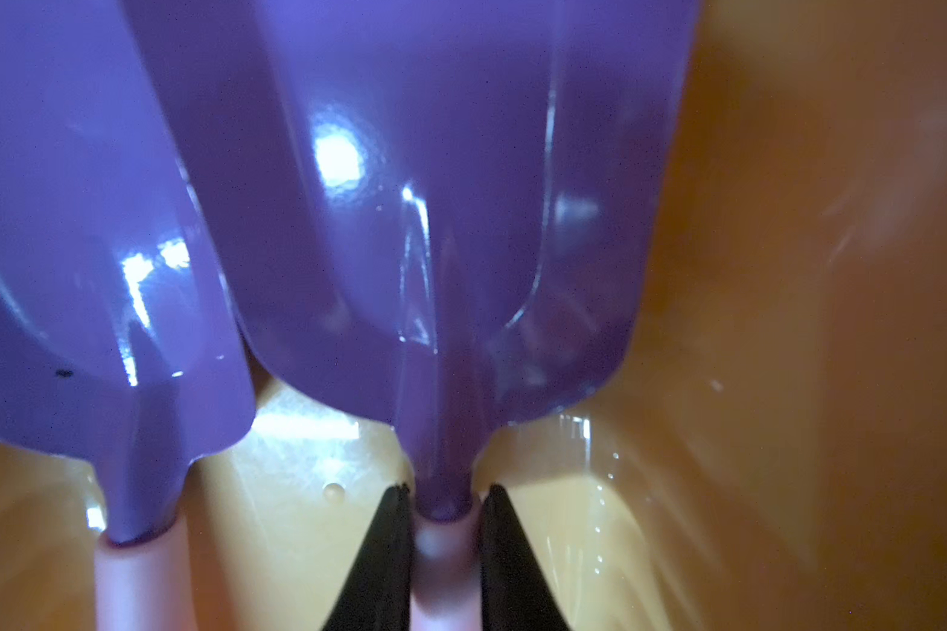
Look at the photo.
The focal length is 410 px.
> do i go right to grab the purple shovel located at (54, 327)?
No.
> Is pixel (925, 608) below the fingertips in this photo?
Yes.
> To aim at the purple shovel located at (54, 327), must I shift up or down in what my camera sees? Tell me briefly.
Up in the wrist-cam view.
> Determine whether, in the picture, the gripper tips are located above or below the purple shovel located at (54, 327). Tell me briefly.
The gripper tips appear below the purple shovel located at (54, 327) in the picture.
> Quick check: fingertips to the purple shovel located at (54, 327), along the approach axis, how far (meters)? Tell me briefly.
I'd say 0.010 meters.
